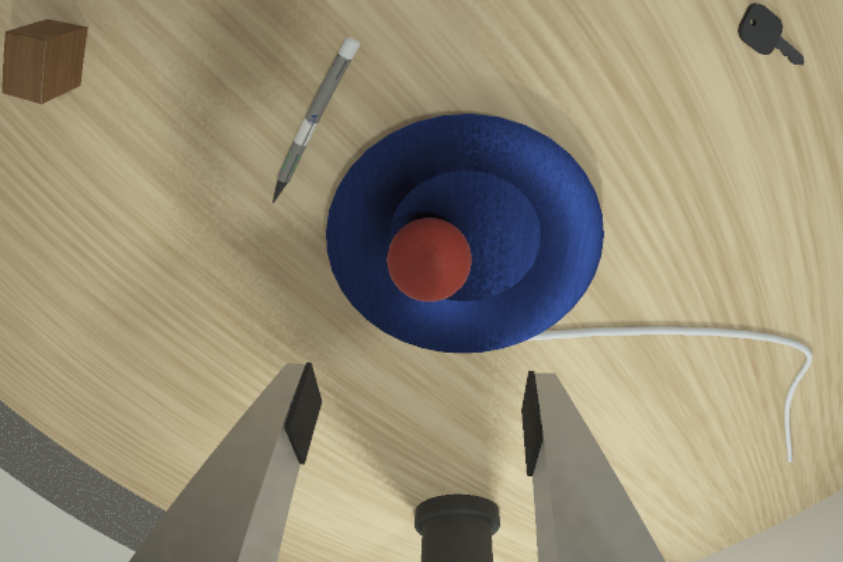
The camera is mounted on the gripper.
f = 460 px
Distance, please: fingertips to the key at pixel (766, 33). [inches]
9.3 inches

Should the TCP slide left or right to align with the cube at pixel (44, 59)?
left

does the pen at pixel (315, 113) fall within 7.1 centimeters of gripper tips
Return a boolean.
false

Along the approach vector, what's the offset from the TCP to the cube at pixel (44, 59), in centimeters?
9.9 centimeters

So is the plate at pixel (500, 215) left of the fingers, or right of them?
right

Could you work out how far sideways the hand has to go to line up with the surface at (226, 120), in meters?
left by 0.111 meters

